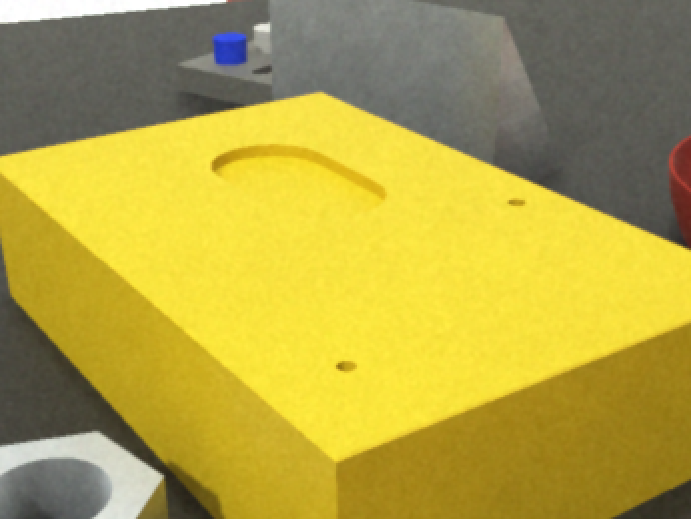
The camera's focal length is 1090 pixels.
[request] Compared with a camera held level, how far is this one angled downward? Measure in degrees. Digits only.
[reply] 25
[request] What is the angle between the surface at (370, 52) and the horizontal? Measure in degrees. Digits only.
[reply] 90
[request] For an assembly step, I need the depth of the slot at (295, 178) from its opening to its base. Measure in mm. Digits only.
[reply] 4
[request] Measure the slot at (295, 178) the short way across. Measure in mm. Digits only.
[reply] 32
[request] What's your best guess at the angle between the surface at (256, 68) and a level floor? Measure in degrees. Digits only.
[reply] 5
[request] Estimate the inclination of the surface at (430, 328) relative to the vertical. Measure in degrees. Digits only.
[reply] 90
